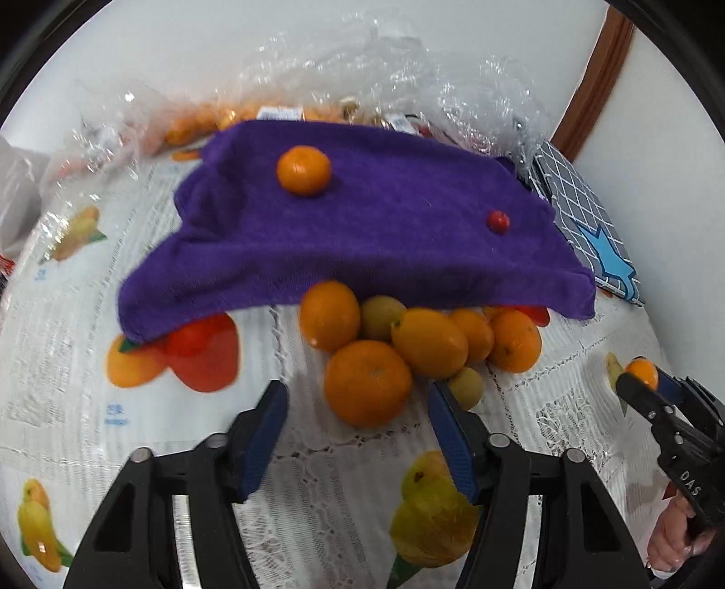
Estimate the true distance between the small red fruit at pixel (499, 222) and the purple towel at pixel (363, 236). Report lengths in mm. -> ~143 mm
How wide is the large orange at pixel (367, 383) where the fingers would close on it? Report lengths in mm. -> ~38 mm
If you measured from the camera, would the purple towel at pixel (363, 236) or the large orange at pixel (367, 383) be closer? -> the large orange
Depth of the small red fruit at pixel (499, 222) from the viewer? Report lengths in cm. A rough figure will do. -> ~24 cm
